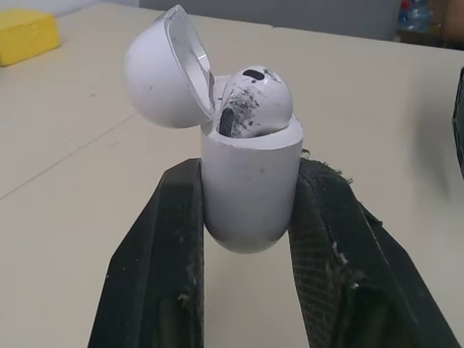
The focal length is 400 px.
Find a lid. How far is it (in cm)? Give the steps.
Position in the image: (169, 79)
Endpoints: (148, 29), (190, 126)
Size in the image = sqrt((190 - 148)**2 + (126 - 29)**2) = 106 px
Actual size ~ 1.9 cm
Depth = focal length * actual size / size in the image = 400 * 1.9 / 106 = 7.2 cm
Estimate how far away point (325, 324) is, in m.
0.07
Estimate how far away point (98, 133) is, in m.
0.37
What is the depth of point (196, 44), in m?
0.08
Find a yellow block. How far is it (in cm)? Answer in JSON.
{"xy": [11, 36], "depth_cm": 53.0}
